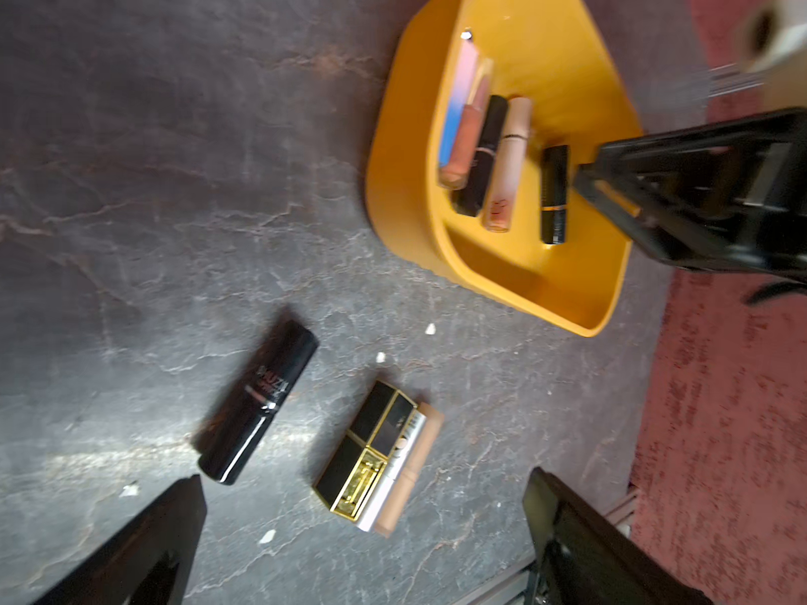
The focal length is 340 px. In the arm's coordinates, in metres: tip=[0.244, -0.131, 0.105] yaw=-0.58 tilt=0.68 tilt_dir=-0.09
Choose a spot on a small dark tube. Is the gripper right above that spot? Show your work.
Small dark tube: at (249, 410)
Where the gripper would land: (262, 387)
Gap right in the picture ≈ -0.007 m
Gap up in the picture ≈ -0.009 m
Picture right, in the arm's axes = (cos(yaw), sin(yaw)) = (cos(-0.58), sin(-0.58)) = (0.836, -0.548)
Picture up, in the arm's axes = (-sin(yaw), cos(yaw)) = (0.548, 0.836)
Move = gap right · picture right + gap up · picture up = -0.007 · (0.836, -0.548) + (-0.009) · (0.548, 0.836) = (-0.011, -0.004) m
New position = tip + move = (0.244, -0.131) + (-0.011, -0.004) = (0.233, -0.135) m
Distance to move = √((-0.011)² + (-0.004)²) = 0.012 m
Lined up (within 0.02 m)? 0.012 < 0.02, so yes
